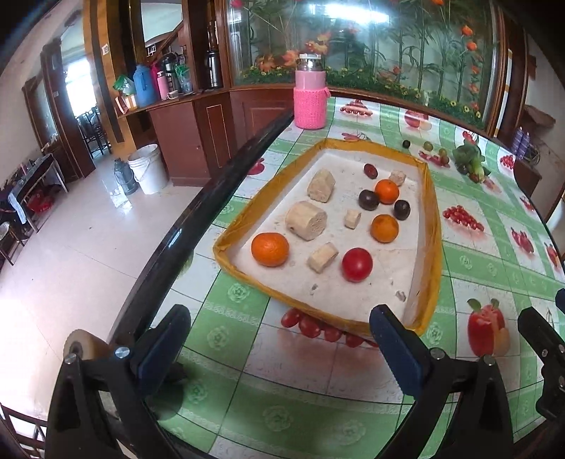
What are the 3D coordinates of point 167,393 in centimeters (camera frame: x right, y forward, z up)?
(-9.3, 13.1, -12.5)

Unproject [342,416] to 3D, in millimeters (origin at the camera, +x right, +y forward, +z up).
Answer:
(48, 120, -131)

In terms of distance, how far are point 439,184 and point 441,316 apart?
0.890ft

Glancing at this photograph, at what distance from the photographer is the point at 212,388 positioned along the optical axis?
0.456 feet

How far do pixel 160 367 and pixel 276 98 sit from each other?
55.16 inches

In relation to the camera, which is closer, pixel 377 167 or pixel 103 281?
pixel 377 167

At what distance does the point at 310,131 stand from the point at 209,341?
463 millimetres

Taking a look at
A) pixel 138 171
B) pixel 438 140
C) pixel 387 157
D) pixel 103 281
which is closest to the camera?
pixel 387 157

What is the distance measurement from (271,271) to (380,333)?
132 mm

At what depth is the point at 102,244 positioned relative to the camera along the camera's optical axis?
4.223ft

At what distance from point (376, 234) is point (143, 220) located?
5.421ft

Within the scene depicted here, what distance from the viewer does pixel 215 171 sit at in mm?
1511

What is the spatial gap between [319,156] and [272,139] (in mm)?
122

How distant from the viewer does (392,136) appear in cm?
45.1

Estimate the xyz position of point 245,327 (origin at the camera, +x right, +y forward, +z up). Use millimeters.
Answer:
(-29, 175, -72)

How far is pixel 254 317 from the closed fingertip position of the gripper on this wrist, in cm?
6.2

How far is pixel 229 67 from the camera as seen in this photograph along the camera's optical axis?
1.01 meters

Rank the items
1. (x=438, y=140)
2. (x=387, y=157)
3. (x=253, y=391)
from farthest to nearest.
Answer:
(x=438, y=140) → (x=387, y=157) → (x=253, y=391)

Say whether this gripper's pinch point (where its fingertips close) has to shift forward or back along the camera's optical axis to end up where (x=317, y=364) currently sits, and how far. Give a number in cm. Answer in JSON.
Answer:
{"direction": "forward", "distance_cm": 2.0}

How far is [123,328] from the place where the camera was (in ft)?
0.53

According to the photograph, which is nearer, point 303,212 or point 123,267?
point 303,212

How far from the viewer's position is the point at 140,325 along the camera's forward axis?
0.548 ft

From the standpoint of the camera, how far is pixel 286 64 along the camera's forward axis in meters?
0.96

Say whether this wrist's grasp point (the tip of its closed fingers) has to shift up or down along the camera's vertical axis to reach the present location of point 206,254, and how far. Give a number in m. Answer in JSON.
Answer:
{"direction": "up", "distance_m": 0.023}

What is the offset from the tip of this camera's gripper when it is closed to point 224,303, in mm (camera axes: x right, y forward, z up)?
(-50, 59, -20)

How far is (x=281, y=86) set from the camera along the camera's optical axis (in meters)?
1.05

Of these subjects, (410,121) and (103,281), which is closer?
(410,121)
